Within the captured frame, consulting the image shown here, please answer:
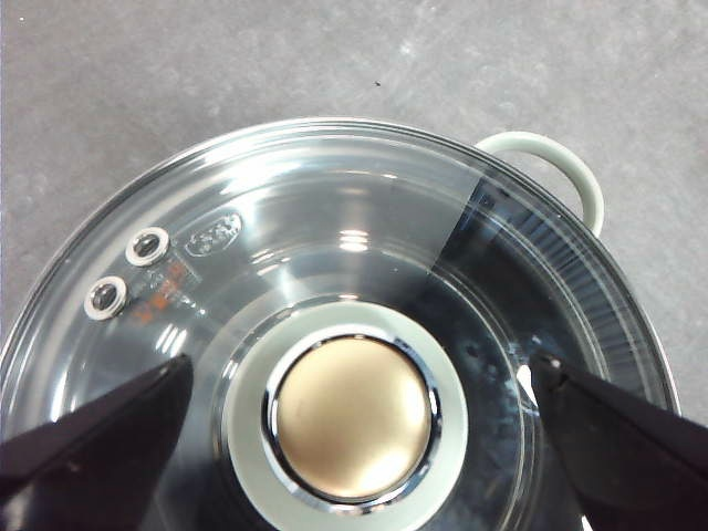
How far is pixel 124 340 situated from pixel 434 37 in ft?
1.09

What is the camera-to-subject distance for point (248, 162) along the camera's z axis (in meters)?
0.21

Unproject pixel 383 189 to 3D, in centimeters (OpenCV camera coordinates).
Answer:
(1.0, -3.5, 22.9)

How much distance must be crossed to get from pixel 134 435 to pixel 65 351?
10.3 cm

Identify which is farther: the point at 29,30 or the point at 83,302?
the point at 29,30

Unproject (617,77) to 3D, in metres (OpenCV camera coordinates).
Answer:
(0.202, -0.149, 0.400)

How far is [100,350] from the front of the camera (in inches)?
7.70

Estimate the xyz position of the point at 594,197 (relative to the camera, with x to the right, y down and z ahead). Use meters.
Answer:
(0.104, -0.031, 0.227)

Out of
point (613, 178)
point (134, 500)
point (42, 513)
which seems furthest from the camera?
point (613, 178)

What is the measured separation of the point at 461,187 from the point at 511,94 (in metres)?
0.21

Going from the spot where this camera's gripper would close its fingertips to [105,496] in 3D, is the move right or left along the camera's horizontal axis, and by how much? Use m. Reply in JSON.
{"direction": "left", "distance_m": 0.048}

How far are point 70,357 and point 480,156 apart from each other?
0.591 ft

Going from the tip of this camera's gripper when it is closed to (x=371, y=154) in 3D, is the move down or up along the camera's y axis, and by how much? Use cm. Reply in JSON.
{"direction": "up", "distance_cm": 7.6}

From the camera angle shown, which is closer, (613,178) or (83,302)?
(83,302)

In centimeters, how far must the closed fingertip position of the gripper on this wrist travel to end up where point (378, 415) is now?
1.3

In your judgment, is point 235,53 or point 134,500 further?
point 235,53

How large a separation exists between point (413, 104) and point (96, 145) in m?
0.23

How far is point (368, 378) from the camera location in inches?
5.05

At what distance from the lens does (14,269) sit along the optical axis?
12.99 inches

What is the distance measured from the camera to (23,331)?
0.18 metres

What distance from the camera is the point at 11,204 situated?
343 millimetres

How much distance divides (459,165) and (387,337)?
0.353ft

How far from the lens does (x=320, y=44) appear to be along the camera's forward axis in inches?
15.68

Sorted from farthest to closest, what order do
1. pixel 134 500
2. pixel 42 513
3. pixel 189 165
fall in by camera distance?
pixel 189 165 → pixel 134 500 → pixel 42 513

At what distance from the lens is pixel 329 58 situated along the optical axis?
15.53 inches

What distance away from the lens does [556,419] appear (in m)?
0.12

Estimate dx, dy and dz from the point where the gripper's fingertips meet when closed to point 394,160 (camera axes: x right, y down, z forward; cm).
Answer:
(1.4, -7.3, 8.6)
